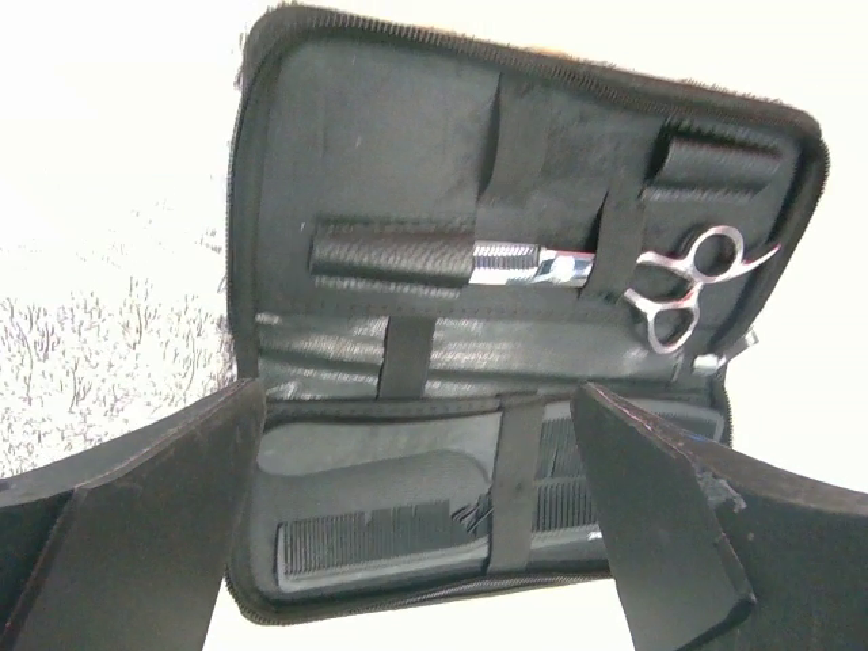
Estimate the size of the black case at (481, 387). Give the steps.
Physical size ≈ 20.6 cm
Endpoints: (441, 600), (546, 56)
Apparent size = sqrt((546 - 441)^2 + (600 - 56)^2) = 554 px
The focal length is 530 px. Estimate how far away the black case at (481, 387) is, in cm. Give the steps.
Distance from the camera = focal length * physical size / apparent size = 530 * 20.6 / 554 = 19.7 cm
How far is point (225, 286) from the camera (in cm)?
17.7
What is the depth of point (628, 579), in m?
0.11
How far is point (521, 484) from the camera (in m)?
0.22
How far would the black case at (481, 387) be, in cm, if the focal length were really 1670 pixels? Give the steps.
Distance from the camera = focal length * physical size / apparent size = 1670 * 20.6 / 554 = 62.1 cm
